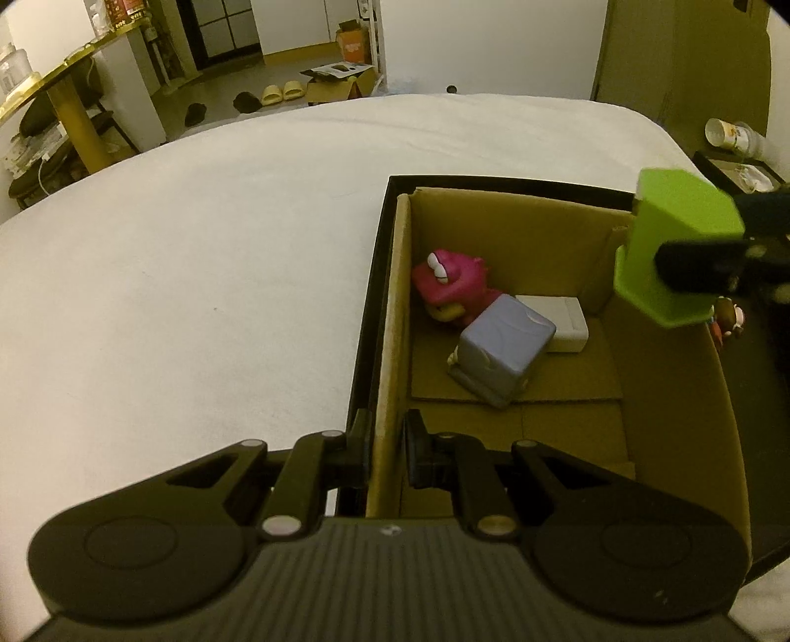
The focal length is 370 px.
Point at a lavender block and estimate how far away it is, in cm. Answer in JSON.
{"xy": [504, 353], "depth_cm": 18.4}
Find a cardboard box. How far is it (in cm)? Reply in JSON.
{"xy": [667, 395], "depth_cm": 15.4}
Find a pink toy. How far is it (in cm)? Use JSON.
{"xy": [452, 287], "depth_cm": 19.8}
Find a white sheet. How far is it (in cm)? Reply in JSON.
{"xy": [198, 297], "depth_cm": 29.5}
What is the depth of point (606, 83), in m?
1.065
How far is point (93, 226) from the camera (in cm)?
39.1
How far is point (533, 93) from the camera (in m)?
1.251
